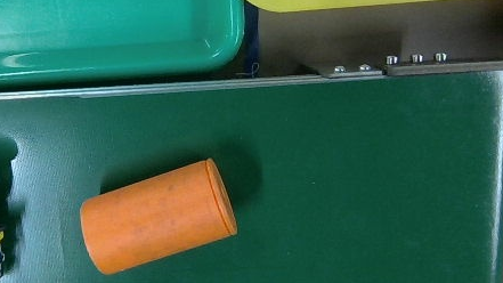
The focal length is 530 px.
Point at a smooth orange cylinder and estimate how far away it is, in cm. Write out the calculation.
Position in the image: (171, 212)
Edge pixels: (85, 241), (226, 194)
Apparent size = √((226 - 85)² + (241 - 194)²) = 149 px
Actual size ≈ 8.4 cm
Depth = focal length × actual size / apparent size = 530 × 8.4 / 149 = 29.9 cm
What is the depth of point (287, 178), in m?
0.320
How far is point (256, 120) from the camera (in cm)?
31.3
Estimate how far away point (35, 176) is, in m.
0.327
